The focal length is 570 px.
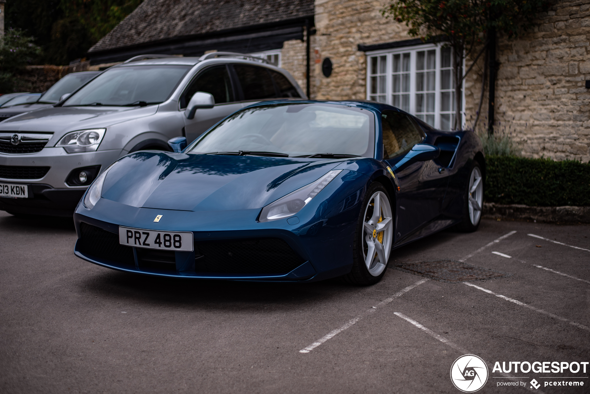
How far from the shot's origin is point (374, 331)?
3135 millimetres

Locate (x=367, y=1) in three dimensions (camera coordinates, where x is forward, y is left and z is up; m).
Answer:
(12.79, -1.62, 4.36)

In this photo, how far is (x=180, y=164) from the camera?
13.6ft

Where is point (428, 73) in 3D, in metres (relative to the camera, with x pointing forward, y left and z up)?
(11.87, -2.75, 2.56)

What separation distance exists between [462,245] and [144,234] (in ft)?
11.1

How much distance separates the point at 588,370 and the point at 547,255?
2.75 m

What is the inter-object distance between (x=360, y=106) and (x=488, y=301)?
2.02 m

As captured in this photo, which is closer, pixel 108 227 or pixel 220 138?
pixel 108 227

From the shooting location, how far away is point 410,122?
553cm

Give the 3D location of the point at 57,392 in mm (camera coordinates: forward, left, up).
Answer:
(2344, 968, -800)

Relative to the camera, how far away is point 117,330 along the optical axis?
10.0 ft

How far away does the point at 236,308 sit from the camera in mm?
3475

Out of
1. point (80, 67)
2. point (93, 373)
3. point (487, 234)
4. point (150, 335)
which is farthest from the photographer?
point (80, 67)

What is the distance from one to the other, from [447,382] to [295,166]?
6.04 feet

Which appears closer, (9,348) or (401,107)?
(9,348)

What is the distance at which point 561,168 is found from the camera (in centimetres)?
734

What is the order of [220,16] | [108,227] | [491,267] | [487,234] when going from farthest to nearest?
1. [220,16]
2. [487,234]
3. [491,267]
4. [108,227]

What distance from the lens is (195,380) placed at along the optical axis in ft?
8.18

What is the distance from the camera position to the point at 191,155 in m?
4.44

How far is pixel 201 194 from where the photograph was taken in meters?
3.62

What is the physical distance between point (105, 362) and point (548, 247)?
4.51 m

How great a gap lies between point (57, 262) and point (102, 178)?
0.87 meters

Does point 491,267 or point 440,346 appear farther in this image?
point 491,267
